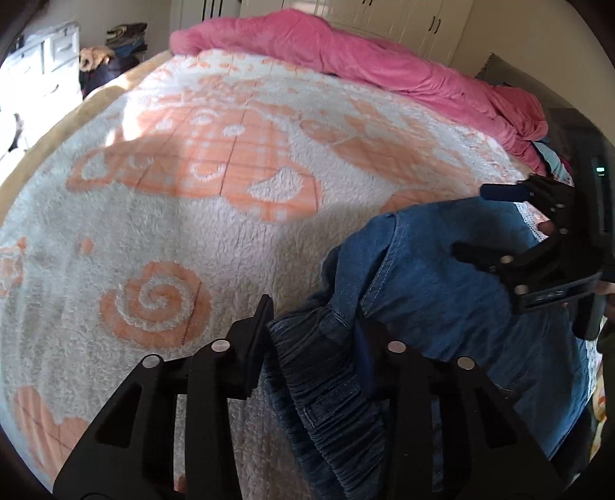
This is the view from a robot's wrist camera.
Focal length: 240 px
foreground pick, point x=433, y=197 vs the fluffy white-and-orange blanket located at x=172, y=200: the fluffy white-and-orange blanket located at x=172, y=200
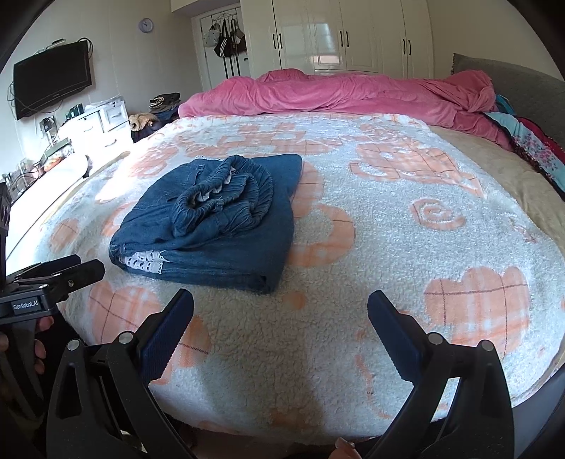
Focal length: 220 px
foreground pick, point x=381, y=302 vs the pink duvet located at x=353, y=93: point x=381, y=302
